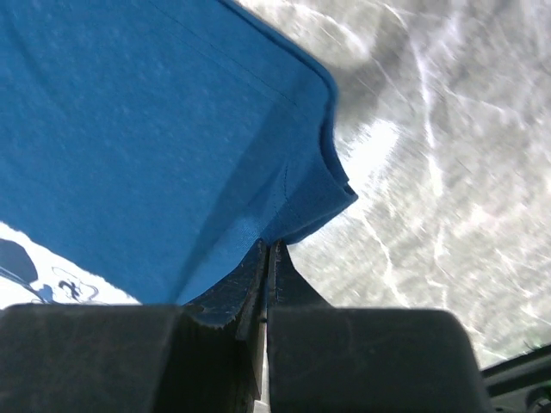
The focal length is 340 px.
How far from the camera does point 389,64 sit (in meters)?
0.151

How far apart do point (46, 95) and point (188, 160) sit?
9.6 centimetres

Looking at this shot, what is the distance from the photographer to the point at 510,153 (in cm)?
16.1

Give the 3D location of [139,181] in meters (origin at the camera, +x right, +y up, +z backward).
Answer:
(-0.096, 0.016, -0.227)

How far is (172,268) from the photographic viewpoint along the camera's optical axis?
10.72 inches

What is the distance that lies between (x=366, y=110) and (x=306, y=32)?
4.6cm

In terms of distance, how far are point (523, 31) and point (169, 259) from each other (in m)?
0.254

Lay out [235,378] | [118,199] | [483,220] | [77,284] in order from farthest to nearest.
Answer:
[77,284], [118,199], [483,220], [235,378]

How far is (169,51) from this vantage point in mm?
170

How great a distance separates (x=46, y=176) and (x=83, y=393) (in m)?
0.271

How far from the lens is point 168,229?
0.809ft

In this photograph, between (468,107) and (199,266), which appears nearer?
(468,107)

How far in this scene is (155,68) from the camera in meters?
0.176

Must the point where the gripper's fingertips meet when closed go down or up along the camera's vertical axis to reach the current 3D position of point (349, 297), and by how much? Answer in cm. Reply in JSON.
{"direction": "down", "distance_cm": 4.9}

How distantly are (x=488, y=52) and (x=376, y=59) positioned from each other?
0.148 feet

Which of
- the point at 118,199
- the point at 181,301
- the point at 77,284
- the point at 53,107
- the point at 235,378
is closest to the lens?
the point at 235,378

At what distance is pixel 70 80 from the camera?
19.4 cm

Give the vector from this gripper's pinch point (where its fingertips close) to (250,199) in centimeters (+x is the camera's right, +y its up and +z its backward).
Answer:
(-1.4, 2.2, -5.7)

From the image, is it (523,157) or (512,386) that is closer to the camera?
(523,157)

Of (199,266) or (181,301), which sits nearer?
(199,266)

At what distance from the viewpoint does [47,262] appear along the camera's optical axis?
314 millimetres

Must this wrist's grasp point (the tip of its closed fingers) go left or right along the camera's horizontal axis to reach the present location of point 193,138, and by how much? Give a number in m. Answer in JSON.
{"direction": "left", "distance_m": 0.046}

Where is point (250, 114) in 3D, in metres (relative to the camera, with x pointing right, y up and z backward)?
(-0.016, 0.048, -0.178)

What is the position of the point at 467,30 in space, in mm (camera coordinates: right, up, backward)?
(76, 71, -137)

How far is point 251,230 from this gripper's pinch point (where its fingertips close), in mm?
61

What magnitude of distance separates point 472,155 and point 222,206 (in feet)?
0.477

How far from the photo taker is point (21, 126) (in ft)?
0.734
